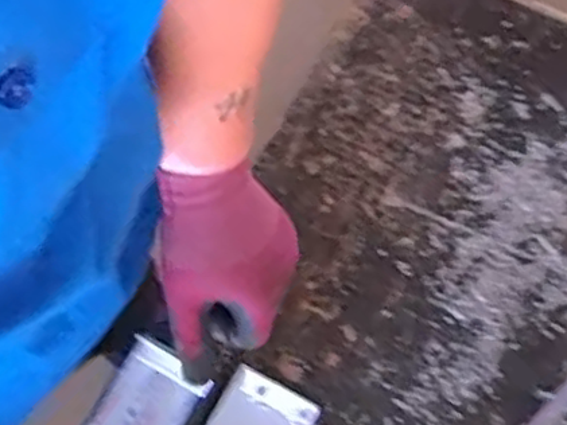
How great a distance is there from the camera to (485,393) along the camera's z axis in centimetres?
68.4

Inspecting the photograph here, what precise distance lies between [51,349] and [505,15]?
52.1 centimetres

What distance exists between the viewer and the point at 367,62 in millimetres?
783

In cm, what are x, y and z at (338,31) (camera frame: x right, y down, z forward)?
(5.4, -17.4, 79.4)

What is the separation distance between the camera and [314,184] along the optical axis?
745 millimetres

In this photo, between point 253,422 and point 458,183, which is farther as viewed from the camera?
point 458,183

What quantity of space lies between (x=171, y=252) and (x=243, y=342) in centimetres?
9.3

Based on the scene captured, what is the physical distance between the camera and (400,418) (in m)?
0.680

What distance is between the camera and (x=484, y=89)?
2.508ft

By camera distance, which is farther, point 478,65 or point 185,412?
point 478,65

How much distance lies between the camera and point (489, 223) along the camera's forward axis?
2.384 feet

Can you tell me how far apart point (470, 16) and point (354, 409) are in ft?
1.284

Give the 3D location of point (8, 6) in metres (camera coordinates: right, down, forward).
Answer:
(-0.088, -0.066, 0.267)

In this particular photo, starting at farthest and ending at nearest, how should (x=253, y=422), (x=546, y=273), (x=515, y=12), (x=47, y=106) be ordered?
(x=515, y=12), (x=546, y=273), (x=253, y=422), (x=47, y=106)

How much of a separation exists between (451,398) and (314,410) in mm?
125

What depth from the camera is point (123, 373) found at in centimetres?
66.9

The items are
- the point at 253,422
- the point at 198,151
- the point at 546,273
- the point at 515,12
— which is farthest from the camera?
the point at 515,12

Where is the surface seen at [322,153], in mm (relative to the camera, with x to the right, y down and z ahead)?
(36, -54, 753)

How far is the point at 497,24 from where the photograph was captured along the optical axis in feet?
2.584

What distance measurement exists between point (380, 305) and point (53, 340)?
0.283 m

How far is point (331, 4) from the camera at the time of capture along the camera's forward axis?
31.77 inches

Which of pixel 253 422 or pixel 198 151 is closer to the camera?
pixel 198 151

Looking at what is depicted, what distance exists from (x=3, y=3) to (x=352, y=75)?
54.0cm
